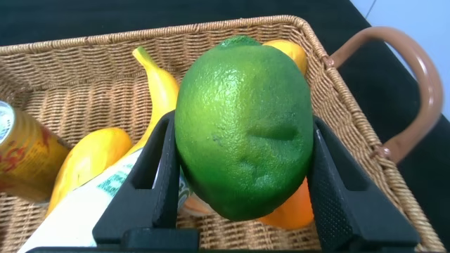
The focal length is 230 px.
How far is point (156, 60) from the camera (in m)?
0.312
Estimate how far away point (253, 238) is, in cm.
21.4
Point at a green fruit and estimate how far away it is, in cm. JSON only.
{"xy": [244, 111], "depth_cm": 8.7}
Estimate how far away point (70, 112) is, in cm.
29.6
